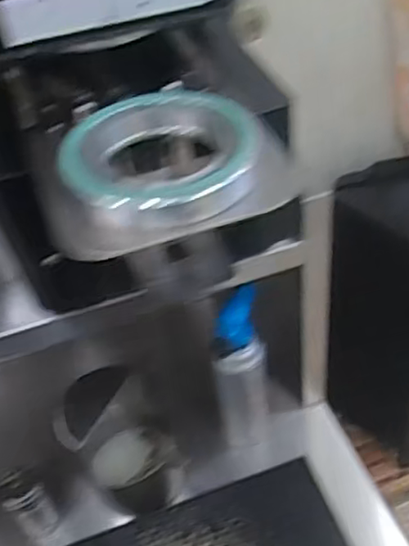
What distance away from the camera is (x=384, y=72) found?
93.8 centimetres

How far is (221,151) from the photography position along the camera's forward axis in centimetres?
44.5

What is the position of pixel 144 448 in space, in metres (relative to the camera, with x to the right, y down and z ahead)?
(-0.080, 0.232, 0.820)

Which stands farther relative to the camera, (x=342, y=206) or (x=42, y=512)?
(x=342, y=206)

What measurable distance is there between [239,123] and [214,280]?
127mm

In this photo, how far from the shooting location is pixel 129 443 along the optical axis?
820 millimetres

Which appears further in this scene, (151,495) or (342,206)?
(342,206)

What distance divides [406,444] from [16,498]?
2.224 ft

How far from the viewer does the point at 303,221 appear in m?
0.65

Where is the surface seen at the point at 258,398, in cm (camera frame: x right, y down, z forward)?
(7.1, 16.3, 80.3)

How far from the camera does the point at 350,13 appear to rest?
2.906ft

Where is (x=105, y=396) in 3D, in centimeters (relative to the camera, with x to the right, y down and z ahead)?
(-11.2, 14.3, 72.2)

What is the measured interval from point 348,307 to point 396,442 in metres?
0.27

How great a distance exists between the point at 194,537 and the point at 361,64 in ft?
2.26

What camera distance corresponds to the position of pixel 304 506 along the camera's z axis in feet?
2.45

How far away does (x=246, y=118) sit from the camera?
44.5cm

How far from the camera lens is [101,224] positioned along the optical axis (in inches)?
17.13

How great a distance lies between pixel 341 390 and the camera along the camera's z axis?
1.09 meters

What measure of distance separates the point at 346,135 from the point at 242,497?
56.7cm

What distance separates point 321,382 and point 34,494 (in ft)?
1.28
